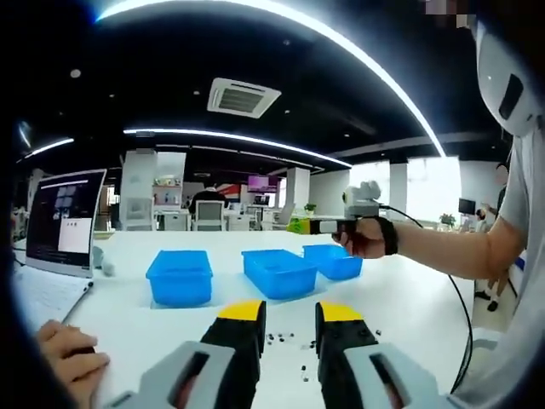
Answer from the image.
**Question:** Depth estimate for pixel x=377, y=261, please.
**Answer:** 0.59 m

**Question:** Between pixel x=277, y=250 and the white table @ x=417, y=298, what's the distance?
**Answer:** 0.38 m

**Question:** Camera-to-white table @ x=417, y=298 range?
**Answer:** 0.28 m

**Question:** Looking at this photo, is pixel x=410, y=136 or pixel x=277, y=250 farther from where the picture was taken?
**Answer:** Pixel x=410, y=136

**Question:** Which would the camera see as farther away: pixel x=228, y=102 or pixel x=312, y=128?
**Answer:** Pixel x=312, y=128

